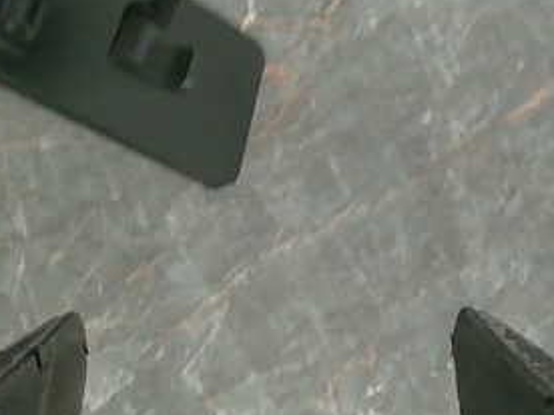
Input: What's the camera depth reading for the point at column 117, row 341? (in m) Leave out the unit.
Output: 0.285
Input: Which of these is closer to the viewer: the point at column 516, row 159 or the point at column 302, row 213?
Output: point at column 302, row 213
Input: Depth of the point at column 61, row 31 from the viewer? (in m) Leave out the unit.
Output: 0.285
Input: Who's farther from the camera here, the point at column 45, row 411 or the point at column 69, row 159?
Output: point at column 69, row 159
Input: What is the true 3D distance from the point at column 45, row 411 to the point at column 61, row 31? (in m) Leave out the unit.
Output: 0.192
